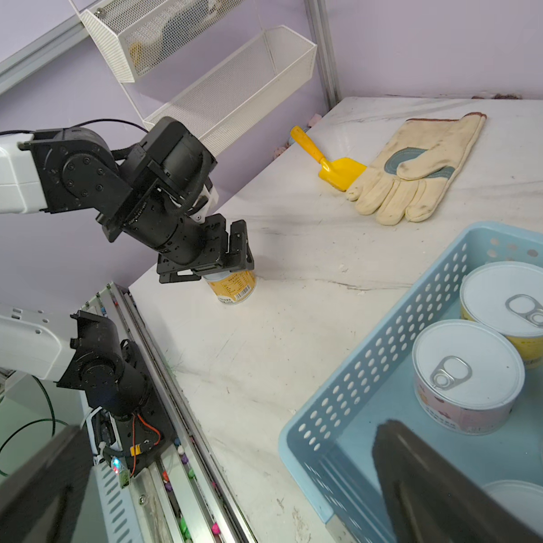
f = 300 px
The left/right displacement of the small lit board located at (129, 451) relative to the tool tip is 13.2cm left.
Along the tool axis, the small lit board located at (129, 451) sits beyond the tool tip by 19.1cm.
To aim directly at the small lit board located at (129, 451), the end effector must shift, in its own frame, down.
